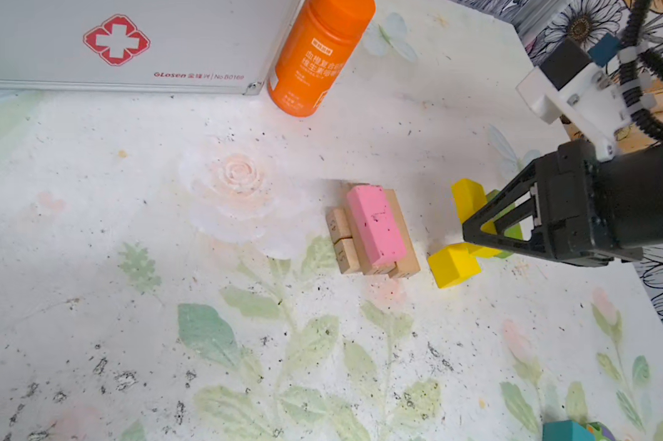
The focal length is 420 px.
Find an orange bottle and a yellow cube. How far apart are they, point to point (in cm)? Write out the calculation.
Orange bottle: pixel (336, 14), depth ≈ 31.7 cm
Yellow cube: pixel (453, 263), depth ≈ 38.1 cm
Offset across the image ≈ 20.7 cm
Depth offset = 38.1 - 31.7 = 6.4 cm
Total distance = √(offset across the image² + depth offset²) = √(20.7² + 6.4²) = 21.7 cm
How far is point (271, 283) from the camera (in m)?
0.320
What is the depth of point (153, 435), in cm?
24.6
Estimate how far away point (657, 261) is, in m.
0.637
